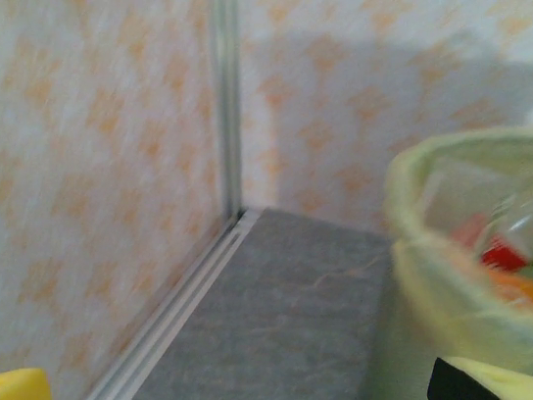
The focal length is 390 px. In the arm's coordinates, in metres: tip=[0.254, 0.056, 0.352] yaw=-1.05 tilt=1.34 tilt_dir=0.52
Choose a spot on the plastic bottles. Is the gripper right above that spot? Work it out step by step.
Plastic bottles: pixel (503, 256)
Where the gripper would land: below the picture
Offset right in the picture ≈ 0.222 m
Offset up in the picture ≈ 0.190 m
Picture right, in the arm's axes = (cos(yaw), sin(yaw)) = (cos(-1.05), sin(-1.05)) = (0.498, -0.867)
Picture up, in the arm's axes = (-sin(yaw), cos(yaw)) = (0.867, 0.498)
Move = offset right * picture right + offset up * picture up = 0.222 * (0.498, -0.867) + 0.190 * (0.867, 0.498) = (0.275, -0.098) m
Goal = tip + move = (0.254, 0.056) + (0.275, -0.098) = (0.529, -0.042) m
Distance to move = sqrt(0.275^2 + (-0.098)^2) = 0.292 m
Lined up (within 0.02 m)? 0.292 >= 0.02, so no
